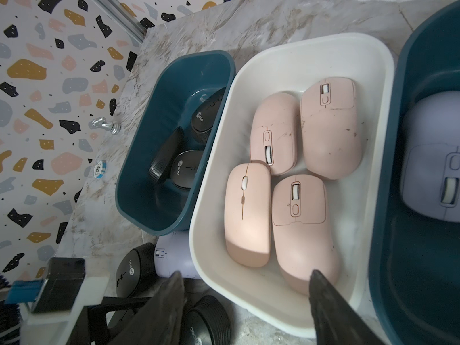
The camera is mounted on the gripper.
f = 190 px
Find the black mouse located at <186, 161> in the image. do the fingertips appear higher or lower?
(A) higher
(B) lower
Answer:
(B) lower
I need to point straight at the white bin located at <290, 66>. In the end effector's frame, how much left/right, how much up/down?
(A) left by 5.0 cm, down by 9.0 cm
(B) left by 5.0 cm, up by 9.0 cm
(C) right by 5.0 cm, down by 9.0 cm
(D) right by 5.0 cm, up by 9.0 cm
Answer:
(D) right by 5.0 cm, up by 9.0 cm
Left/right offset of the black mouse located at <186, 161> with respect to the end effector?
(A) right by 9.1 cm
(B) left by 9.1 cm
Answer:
(B) left by 9.1 cm
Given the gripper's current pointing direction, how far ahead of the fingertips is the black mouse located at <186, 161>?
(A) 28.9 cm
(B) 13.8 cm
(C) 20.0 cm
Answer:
(C) 20.0 cm
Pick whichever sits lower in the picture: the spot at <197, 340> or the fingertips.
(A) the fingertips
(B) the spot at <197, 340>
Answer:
(B) the spot at <197, 340>
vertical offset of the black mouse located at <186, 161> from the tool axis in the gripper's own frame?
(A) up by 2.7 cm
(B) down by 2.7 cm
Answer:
(B) down by 2.7 cm
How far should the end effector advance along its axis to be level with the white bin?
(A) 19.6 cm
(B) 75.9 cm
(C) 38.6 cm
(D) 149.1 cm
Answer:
(A) 19.6 cm
